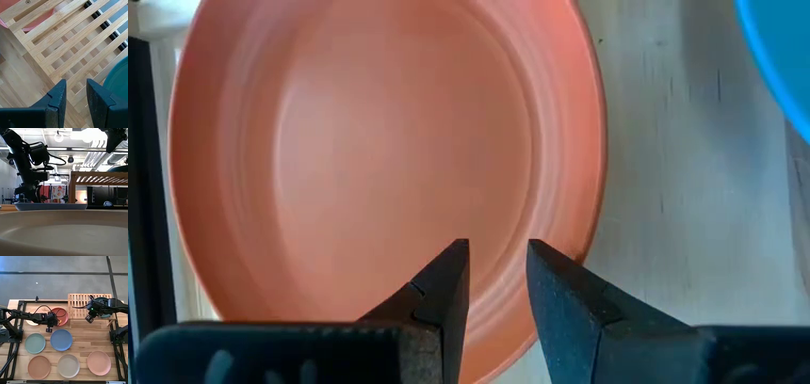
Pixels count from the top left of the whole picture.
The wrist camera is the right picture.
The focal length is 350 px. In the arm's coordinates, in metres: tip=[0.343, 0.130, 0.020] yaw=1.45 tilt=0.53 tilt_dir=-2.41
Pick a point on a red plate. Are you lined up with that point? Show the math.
Red plate: at (384, 150)
Going straight down, the gripper lands at: (526, 243)
Gap right in the image ≈ -0.064 m
Gap up in the image ≈ 0.040 m
Image right, in the arm's axes = (cos(yaw), sin(yaw)) = (cos(1.45), sin(1.45)) = (0.121, 0.993)
Image up, in the arm's axes = (-sin(yaw), cos(yaw)) = (-0.993, 0.121)
Move = gap right · image right + gap up · image up = -0.064 · (0.121, 0.993) + 0.040 · (-0.993, 0.121) = (-0.047, -0.059) m
Target = tip + move = (0.343, 0.130) + (-0.047, -0.059) = (0.296, 0.071) m
Distance to move = √((-0.047)² + (-0.059)²) = 0.075 m
Lined up (within 0.02 m)? 0.075 ≥ 0.02, so no
